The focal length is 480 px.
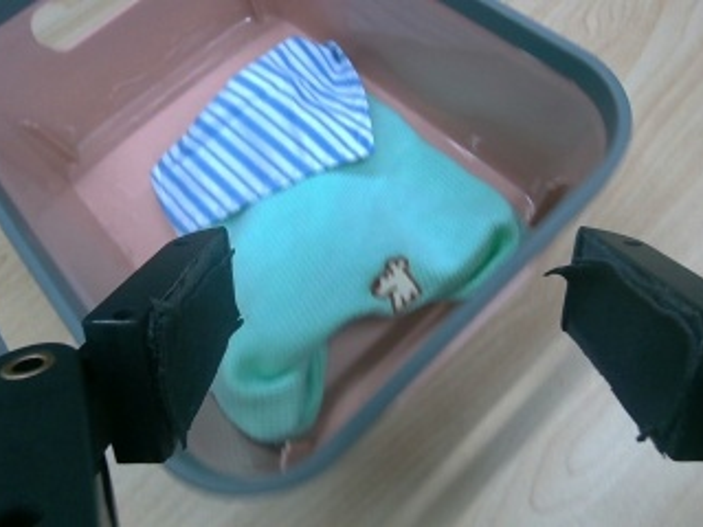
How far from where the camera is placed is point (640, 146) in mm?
248

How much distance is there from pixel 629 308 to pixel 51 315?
281 mm

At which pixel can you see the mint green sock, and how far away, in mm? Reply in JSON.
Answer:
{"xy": [374, 264], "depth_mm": 207}

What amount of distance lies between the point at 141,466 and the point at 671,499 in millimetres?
232

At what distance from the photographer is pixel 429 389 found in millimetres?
219

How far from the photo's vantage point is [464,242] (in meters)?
0.211

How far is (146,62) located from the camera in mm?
296

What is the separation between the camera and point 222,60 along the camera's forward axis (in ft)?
1.027

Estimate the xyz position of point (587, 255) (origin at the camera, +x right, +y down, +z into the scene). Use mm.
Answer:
(48, -2, 95)

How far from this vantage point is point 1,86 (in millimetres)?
250

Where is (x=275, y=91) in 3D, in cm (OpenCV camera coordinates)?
(-3.9, -8.8, 24.5)

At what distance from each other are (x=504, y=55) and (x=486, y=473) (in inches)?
6.96

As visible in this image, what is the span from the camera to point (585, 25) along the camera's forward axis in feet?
0.935

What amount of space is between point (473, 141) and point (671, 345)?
0.653ft

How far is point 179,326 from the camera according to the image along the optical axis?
0.078 m

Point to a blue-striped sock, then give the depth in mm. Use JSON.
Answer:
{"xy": [264, 132], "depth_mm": 237}

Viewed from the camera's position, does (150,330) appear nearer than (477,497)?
Yes

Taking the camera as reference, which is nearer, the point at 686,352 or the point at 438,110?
the point at 686,352

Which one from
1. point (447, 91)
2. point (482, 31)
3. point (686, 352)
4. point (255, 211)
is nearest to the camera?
point (686, 352)
